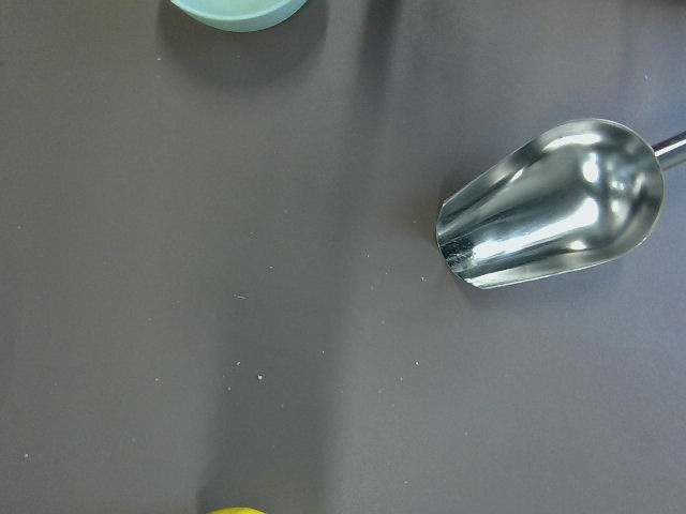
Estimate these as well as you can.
(1) Work out how far pixel (413, 232) is from the camera's viewpoint. [metres] Leave out the unit.
Solution: 0.371
(2) Distance of pixel (654, 174) from the lens? [metres] Leave out the unit.
Solution: 0.329
(3) What distance is pixel (519, 284) from the camera at? [metres] Leave out the unit.
Solution: 0.365
